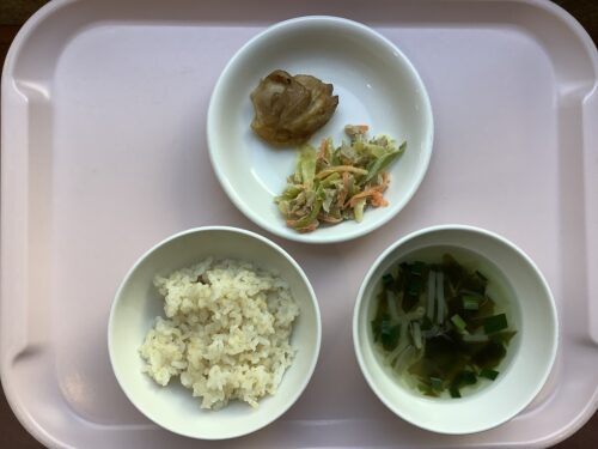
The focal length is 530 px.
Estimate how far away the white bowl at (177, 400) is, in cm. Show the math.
Edge pixels: (107, 333), (321, 333)
Physical size ≈ 13.8 cm
Apparent size = 321 - 107 = 214 px
Distance = focal length * physical size / apparent size = 530 * 13.8 / 214 = 34.2 cm
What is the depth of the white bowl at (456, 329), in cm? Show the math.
Edge pixels: (454, 226), (454, 434)
Physical size ≈ 13.4 cm
Apparent size = 434 - 226 = 208 px
Distance = focal length * physical size / apparent size = 530 * 13.4 / 208 = 34.1 cm
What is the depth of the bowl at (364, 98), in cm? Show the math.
Edge pixels: (206, 129), (433, 129)
Physical size ≈ 15.2 cm
Apparent size = 433 - 206 = 227 px
Distance = focal length * physical size / apparent size = 530 * 15.2 / 227 = 35.5 cm
